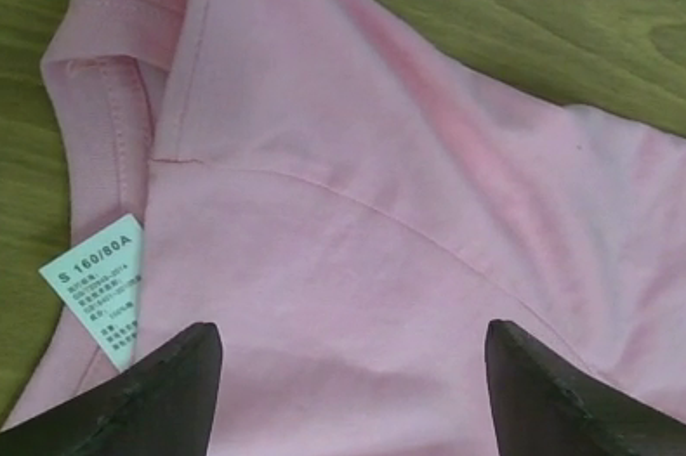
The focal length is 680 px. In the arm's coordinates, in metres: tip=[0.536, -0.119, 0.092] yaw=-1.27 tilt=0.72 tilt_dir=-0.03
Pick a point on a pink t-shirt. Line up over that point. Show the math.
Pink t-shirt: at (349, 200)
Spot straight below the gripper: (283, 253)
Error right in the image ≈ 0.022 m
Error up in the image ≈ 0.016 m
Image right, in the arm's axes = (cos(yaw), sin(yaw)) = (cos(-1.27), sin(-1.27)) = (0.296, -0.955)
Image up, in the arm's axes = (-sin(yaw), cos(yaw)) = (0.955, 0.296)
Move = error right · image right + error up · image up = 0.022 · (0.296, -0.955) + 0.016 · (0.955, 0.296) = (0.022, -0.016) m
Goal = tip + move = (0.536, -0.119) + (0.022, -0.016) = (0.558, -0.135) m
Length of the move = √(0.022² + (-0.016)²) = 0.027 m
Lined up before moving (within 0.02 m)? 0.027 ≥ 0.02, so no
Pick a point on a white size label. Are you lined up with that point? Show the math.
White size label: at (96, 276)
Spot straight below the gripper: (283, 253)
Error right in the image ≈ -0.057 m
Error up in the image ≈ -0.003 m
Image right, in the arm's axes = (cos(yaw), sin(yaw)) = (cos(-1.27), sin(-1.27)) = (0.296, -0.955)
Image up, in the arm's axes = (-sin(yaw), cos(yaw)) = (0.955, 0.296)
Move = error right · image right + error up · image up = -0.057 · (0.296, -0.955) + (-0.003) · (0.955, 0.296) = (-0.020, 0.054) m
Goal = tip + move = (0.536, -0.119) + (-0.020, 0.054) = (0.516, -0.065) m
Length of the move = √((-0.020)² + 0.054²) = 0.058 m
Lined up (within 0.02 m)? 0.058 ≥ 0.02, so no
